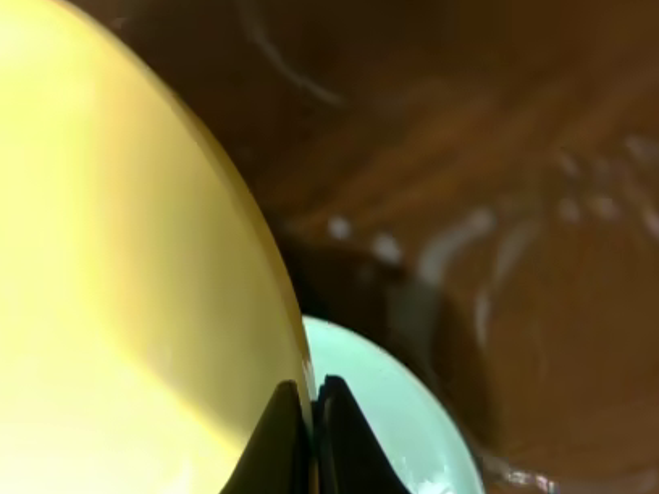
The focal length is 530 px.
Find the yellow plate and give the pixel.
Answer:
(28, 247)

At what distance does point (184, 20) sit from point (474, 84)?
16.9cm

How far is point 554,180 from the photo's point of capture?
0.930ft

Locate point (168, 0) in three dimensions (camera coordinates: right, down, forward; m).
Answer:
(-0.095, -0.145, 0.298)

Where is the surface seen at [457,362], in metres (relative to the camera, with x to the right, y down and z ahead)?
(0.067, 0.061, 0.284)

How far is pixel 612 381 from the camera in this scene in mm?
279

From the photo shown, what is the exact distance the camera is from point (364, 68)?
29.1cm

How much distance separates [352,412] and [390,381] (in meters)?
0.20

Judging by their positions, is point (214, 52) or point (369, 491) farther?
point (214, 52)

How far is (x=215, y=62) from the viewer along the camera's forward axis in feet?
0.97

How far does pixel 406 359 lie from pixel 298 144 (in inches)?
5.17

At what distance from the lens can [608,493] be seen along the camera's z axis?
0.28m

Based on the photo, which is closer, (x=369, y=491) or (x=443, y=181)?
(x=369, y=491)

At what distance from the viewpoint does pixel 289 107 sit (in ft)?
0.96

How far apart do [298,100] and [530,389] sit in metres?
0.20

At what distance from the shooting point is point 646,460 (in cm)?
27.8

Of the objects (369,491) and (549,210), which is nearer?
(369,491)

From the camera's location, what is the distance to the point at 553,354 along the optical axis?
0.28 metres
